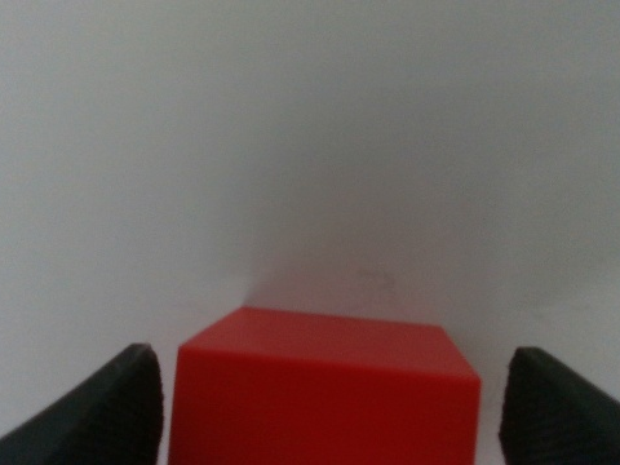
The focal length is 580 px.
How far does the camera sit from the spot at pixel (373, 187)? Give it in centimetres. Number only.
15.0

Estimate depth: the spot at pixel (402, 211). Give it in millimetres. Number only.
149

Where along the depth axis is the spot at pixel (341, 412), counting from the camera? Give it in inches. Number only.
3.9

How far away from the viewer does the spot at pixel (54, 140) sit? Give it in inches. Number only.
6.2

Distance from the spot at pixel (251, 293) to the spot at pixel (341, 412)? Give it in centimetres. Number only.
5.8

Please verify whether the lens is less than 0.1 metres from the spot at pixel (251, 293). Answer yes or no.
no

